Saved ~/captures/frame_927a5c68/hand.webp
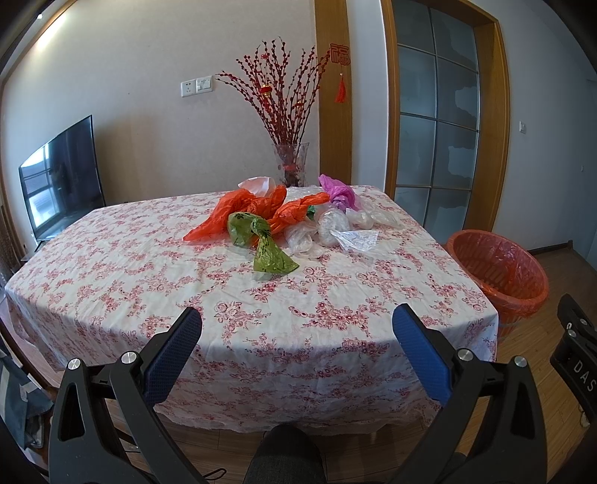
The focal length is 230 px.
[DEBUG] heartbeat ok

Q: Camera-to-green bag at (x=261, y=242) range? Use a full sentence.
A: The distance between the lens and the green bag at (x=261, y=242) is 35.4 cm.
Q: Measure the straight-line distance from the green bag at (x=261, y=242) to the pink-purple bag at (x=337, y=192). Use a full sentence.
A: Between the green bag at (x=261, y=242) and the pink-purple bag at (x=337, y=192), the distance is 21.1 cm.
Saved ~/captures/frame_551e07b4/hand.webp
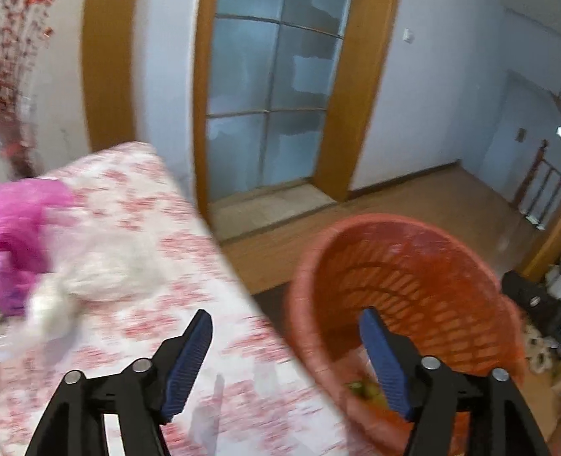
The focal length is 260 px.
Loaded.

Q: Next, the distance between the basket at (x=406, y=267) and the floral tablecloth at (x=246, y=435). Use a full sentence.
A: The vector from the basket at (x=406, y=267) to the floral tablecloth at (x=246, y=435) has a length of 31.5 cm.
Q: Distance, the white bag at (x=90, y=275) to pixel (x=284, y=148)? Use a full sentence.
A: The actual distance between the white bag at (x=90, y=275) and pixel (x=284, y=148) is close to 151.5 cm.
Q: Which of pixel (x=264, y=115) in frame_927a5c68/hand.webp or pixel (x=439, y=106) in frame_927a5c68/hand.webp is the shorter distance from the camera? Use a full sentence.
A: Between pixel (x=264, y=115) in frame_927a5c68/hand.webp and pixel (x=439, y=106) in frame_927a5c68/hand.webp, the one that comes first in depth is pixel (x=264, y=115) in frame_927a5c68/hand.webp.
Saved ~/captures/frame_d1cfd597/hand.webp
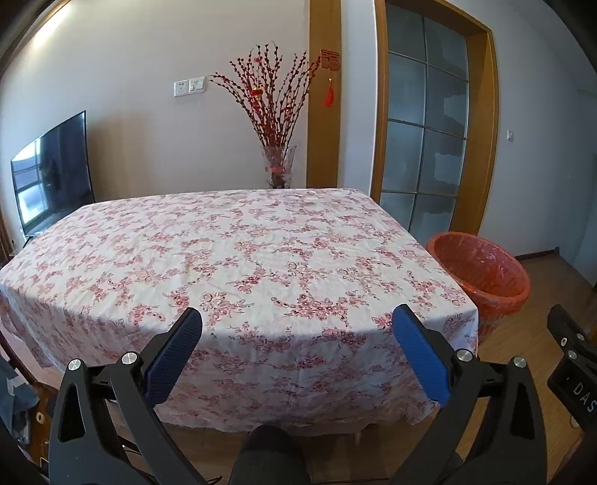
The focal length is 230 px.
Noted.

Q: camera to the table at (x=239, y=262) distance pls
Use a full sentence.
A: Along the camera's viewing axis, the table at (x=239, y=262) is 36.5 cm out.
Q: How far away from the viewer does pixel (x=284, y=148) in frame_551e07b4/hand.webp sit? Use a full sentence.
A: Along the camera's viewing axis, pixel (x=284, y=148) in frame_551e07b4/hand.webp is 157.4 cm out.
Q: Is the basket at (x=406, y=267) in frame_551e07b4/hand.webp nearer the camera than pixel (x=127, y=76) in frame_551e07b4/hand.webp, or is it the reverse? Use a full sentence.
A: Of pixel (x=127, y=76) in frame_551e07b4/hand.webp and the basket at (x=406, y=267) in frame_551e07b4/hand.webp, the one nearer the lens is the basket at (x=406, y=267) in frame_551e07b4/hand.webp.
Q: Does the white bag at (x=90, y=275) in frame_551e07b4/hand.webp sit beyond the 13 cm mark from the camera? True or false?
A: true
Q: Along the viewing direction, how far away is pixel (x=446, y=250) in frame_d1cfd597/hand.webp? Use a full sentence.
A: The estimated depth of pixel (x=446, y=250) in frame_d1cfd597/hand.webp from the camera is 51.2 cm.
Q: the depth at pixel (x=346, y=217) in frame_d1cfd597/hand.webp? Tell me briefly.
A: Pixel (x=346, y=217) in frame_d1cfd597/hand.webp is at a depth of 55.1 cm.
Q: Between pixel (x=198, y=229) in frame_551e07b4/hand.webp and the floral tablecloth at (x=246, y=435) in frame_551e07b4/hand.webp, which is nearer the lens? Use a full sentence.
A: Weighing the floral tablecloth at (x=246, y=435) in frame_551e07b4/hand.webp against pixel (x=198, y=229) in frame_551e07b4/hand.webp for camera distance, the nearer is the floral tablecloth at (x=246, y=435) in frame_551e07b4/hand.webp.
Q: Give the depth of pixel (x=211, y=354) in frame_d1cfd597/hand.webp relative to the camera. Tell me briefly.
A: Pixel (x=211, y=354) in frame_d1cfd597/hand.webp sits 24.6 cm from the camera.
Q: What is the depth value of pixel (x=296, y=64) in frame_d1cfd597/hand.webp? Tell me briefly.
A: Pixel (x=296, y=64) in frame_d1cfd597/hand.webp is at a depth of 88.4 cm.
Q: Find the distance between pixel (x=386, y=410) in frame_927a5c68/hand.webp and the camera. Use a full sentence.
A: The range from the camera to pixel (x=386, y=410) in frame_927a5c68/hand.webp is 35.0 cm.
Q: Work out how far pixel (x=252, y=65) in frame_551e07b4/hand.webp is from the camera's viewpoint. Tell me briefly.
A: Pixel (x=252, y=65) in frame_551e07b4/hand.webp sits 110.8 cm from the camera.
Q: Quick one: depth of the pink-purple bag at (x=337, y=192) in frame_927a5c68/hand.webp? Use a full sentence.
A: The camera is separated from the pink-purple bag at (x=337, y=192) in frame_927a5c68/hand.webp by 47.2 cm.
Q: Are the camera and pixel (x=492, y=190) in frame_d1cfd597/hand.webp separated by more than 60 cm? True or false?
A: true
